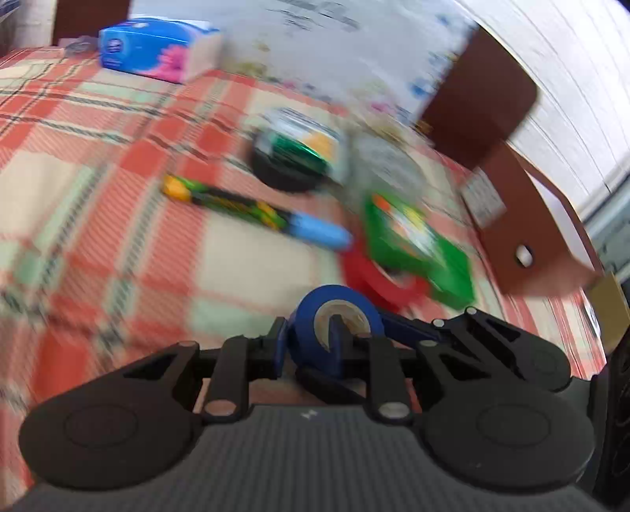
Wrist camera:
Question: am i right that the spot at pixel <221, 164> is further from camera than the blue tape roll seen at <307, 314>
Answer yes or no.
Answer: Yes

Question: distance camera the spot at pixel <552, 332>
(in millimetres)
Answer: 318

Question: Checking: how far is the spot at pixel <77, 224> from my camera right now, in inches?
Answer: 5.7

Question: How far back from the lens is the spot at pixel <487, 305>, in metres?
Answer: 0.273

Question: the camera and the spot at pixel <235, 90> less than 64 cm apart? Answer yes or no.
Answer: Yes

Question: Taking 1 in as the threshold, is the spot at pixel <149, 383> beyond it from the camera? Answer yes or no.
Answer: Yes

